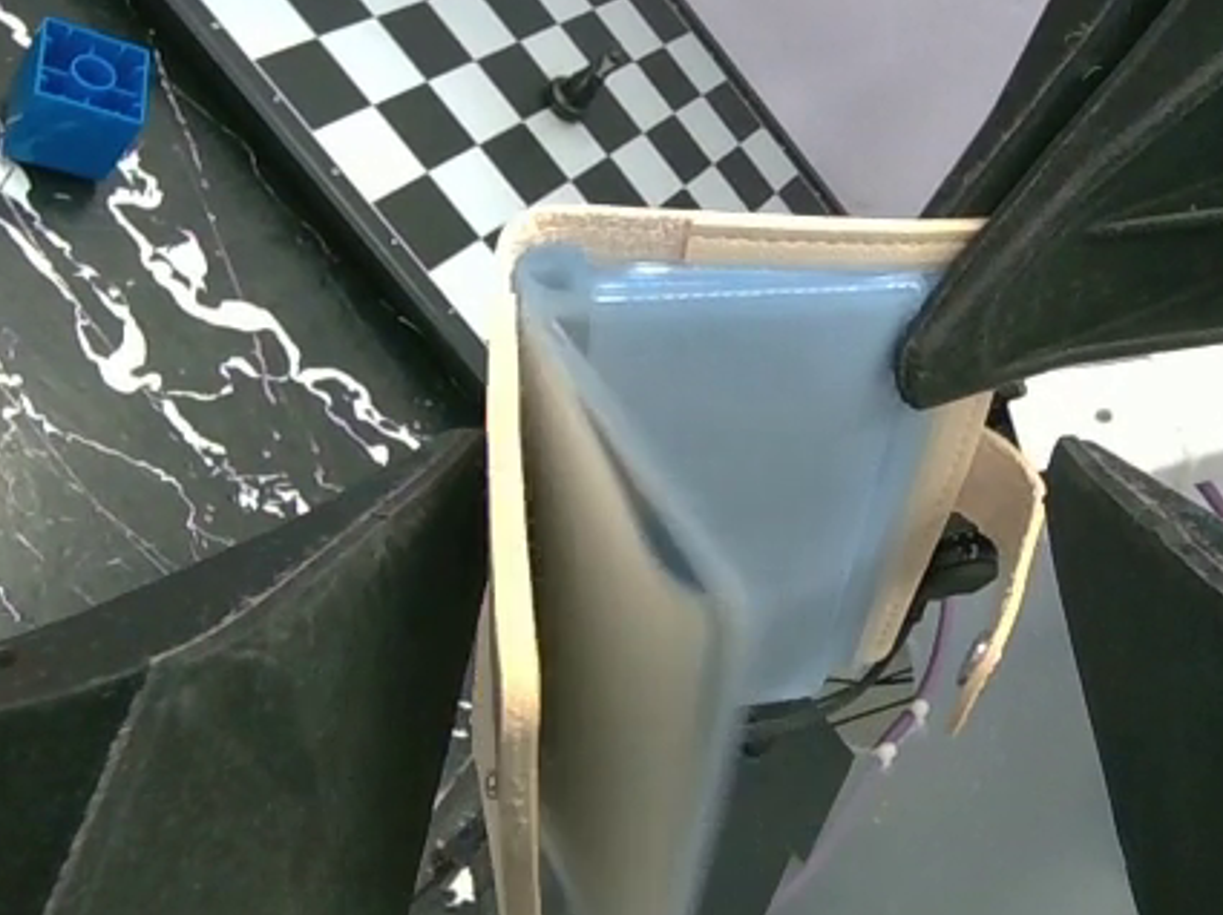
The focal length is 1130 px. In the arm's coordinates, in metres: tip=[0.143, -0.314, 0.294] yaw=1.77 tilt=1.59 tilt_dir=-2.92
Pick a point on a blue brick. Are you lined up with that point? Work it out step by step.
Blue brick: pixel (79, 87)
Where the gripper would land, going straight down: (43, 874)
Offset right in the image: about -0.093 m (measured in the arm's xy plane; from this camera angle, the point appears right of the landing spot)
Offset up in the image: about 0.211 m
Image right, in the arm's axes = (cos(yaw), sin(yaw)) = (cos(1.77), sin(1.77)) = (-0.198, 0.980)
Image up, in the arm's axes = (-sin(yaw), cos(yaw)) = (-0.980, -0.198)
Move = offset right * image right + offset up * image up = -0.093 * (-0.198, 0.980) + 0.211 * (-0.980, -0.198) = (-0.188, -0.133) m
New position = tip + move = (0.143, -0.314) + (-0.188, -0.133) = (-0.045, -0.447) m
Distance to move = sqrt((-0.188)^2 + (-0.133)^2) = 0.230 m
Lined up (within 0.02 m)? 0.230 >= 0.02, so no
